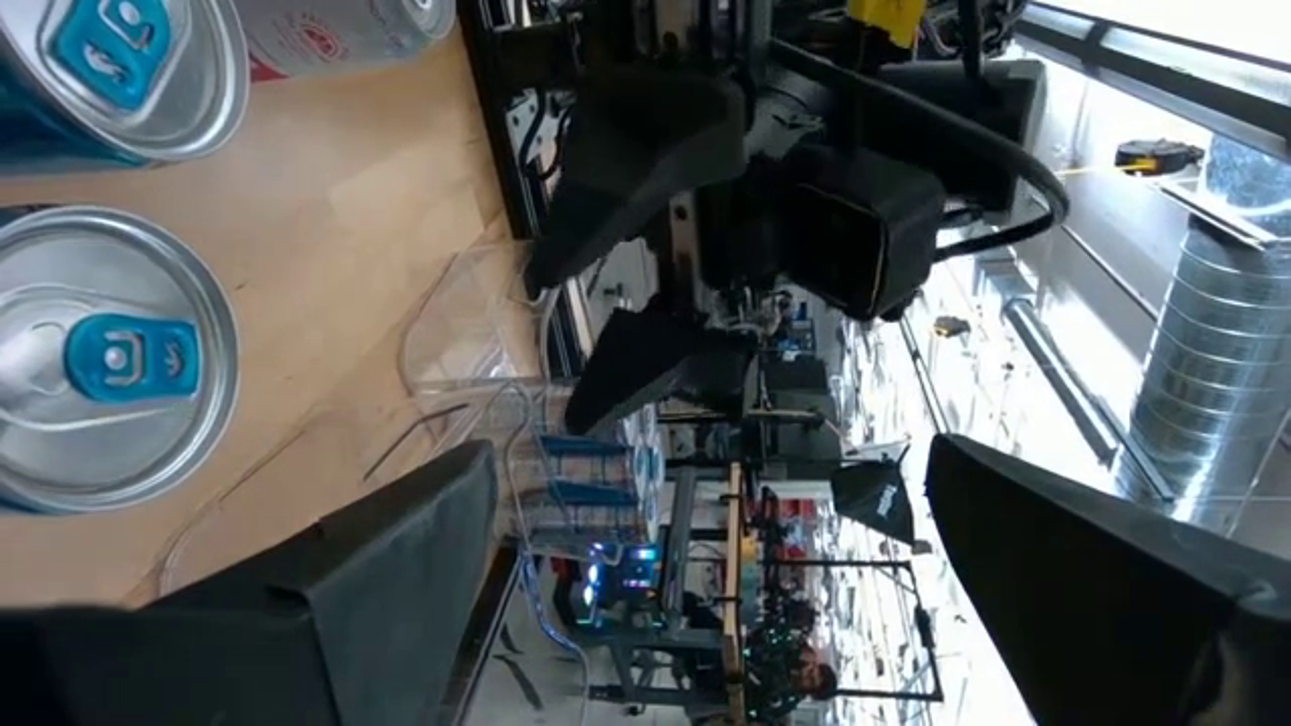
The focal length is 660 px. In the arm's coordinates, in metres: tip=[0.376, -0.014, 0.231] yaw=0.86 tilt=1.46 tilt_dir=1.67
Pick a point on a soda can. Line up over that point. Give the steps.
Soda can: pixel (311, 37)
Where the gripper would land: (175, 494)
Error right in the picture ≈ 0.048 m
Error up in the picture ≈ 0.196 m
Picture right, in the arm's axes = (cos(yaw), sin(yaw)) = (cos(0.86), sin(0.86)) = (0.652, 0.758)
Picture up, in the arm's axes = (-sin(yaw), cos(yaw)) = (-0.758, 0.652)
Move = error right × picture right + error up × picture up = 0.048 × (0.652, 0.758) + 0.196 × (-0.758, 0.652) = (-0.117, 0.164) m
Target = tip + move = (0.376, -0.014) + (-0.117, 0.164) = (0.259, 0.150) m
Length of the move = √((-0.117)² + 0.164²) = 0.201 m
Already lined up (within 0.02 m)? 0.201 ≥ 0.02, so no
